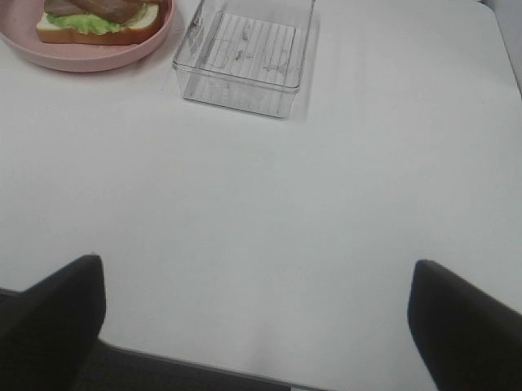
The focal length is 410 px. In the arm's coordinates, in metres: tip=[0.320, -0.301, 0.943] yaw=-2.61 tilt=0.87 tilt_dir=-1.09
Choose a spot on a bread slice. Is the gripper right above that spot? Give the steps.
Bread slice: pixel (136, 32)
Going straight down, the gripper lands at: (237, 359)
Error right in the picture: about -0.122 m
Error up in the picture: about 0.345 m
Picture right, in the arm's axes = (cos(yaw), sin(yaw)) = (cos(-2.61), sin(-2.61)) = (-0.862, -0.507)
Picture up, in the arm's axes = (-sin(yaw), cos(yaw)) = (0.507, -0.862)
Move = error right * picture right + error up * picture up = -0.122 * (-0.862, -0.507) + 0.345 * (0.507, -0.862) = (0.280, -0.236) m
Goal = tip + move = (0.320, -0.301) + (0.280, -0.236) = (0.600, -0.537) m
Length of the move = sqrt(0.280^2 + (-0.236)^2) = 0.366 m
Lined up (within 0.02 m)? 0.366 >= 0.02, so no
